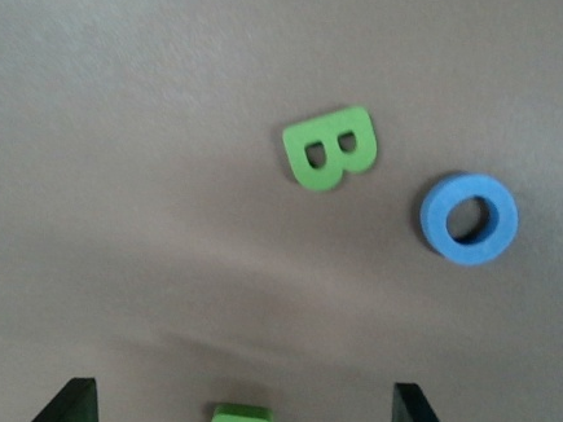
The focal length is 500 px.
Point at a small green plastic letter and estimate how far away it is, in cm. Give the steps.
Location: (352, 121)
Edges: (291, 163), (375, 137)
Span in the image = sqrt((375 - 291)**2 + (163 - 137)**2) = 88 px
Actual span ~ 3.1 cm
Depth = focal length * actual span / span in the image = 500 * 3.1 / 88 = 17.6 cm
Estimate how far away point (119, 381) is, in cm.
20.2
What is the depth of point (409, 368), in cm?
19.7
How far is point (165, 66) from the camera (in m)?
0.18
